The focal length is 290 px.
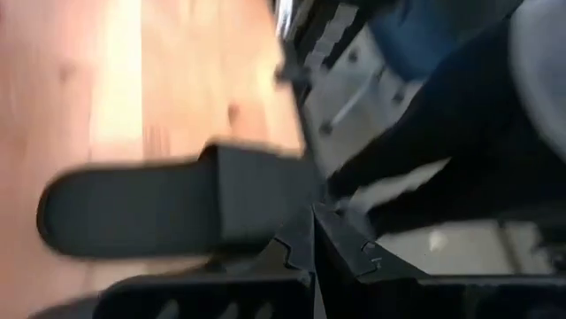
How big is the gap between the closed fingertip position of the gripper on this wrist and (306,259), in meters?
0.04

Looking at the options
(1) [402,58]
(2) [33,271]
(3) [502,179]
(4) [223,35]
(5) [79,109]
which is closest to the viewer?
(2) [33,271]

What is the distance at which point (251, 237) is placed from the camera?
0.26m

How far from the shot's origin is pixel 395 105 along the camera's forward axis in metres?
1.80

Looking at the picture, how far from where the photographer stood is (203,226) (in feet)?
0.86

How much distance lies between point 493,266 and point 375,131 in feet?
3.18

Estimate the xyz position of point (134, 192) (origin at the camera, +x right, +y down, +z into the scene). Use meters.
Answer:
(-0.134, 0.027, 0.253)

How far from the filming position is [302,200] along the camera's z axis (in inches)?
11.89

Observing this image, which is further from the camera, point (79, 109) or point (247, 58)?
point (247, 58)

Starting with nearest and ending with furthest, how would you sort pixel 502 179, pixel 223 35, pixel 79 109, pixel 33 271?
1. pixel 33 271
2. pixel 79 109
3. pixel 223 35
4. pixel 502 179

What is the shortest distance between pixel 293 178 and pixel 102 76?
0.23 meters

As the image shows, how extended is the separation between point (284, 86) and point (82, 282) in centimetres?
31.3

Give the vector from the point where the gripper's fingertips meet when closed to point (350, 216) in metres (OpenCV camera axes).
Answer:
(0.059, 0.038, 0.193)

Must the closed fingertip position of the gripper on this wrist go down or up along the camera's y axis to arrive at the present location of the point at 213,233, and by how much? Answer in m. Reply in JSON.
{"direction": "down", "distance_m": 0.046}

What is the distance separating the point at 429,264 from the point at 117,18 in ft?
4.94

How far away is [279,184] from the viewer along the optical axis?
0.931 feet

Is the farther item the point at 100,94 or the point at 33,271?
the point at 100,94

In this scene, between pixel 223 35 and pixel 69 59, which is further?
pixel 223 35

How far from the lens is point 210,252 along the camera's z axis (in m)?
0.26

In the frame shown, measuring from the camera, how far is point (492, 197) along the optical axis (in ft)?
2.09

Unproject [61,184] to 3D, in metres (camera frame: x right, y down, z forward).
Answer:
(-0.192, 0.019, 0.243)

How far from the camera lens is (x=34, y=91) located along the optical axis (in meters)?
0.28

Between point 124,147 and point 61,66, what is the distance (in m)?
0.11

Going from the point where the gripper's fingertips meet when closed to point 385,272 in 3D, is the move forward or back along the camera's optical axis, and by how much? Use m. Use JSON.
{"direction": "back", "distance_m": 0.052}

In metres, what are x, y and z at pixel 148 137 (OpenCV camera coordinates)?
(-0.145, -0.026, 0.301)

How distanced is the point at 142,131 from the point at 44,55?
12.7 cm

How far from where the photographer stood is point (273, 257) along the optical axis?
6.5 centimetres
